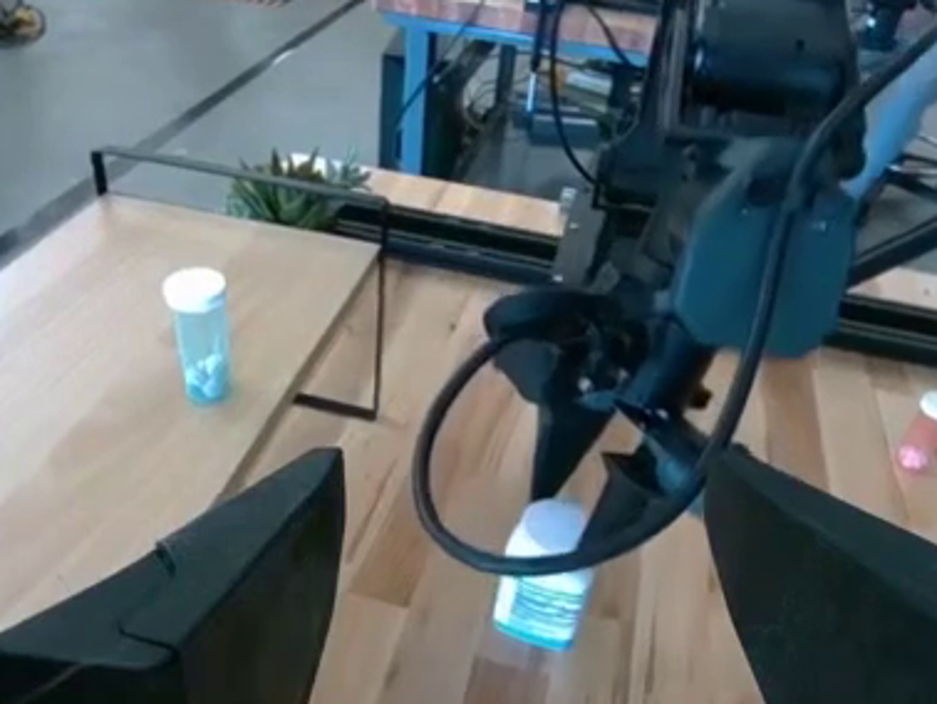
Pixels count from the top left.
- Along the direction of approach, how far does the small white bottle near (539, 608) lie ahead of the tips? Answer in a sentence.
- Counting only the direction the gripper points, the small white bottle near (539, 608) is ahead of the jaw tips by 269mm.
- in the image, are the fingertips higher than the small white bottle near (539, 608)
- Yes.
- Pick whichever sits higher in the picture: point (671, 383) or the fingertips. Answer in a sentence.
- Point (671, 383) is higher in the picture.
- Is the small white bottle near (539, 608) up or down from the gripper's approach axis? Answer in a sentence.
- In gripper coordinates, pointing straight at the small white bottle near (539, 608) requires the gripper to move down.
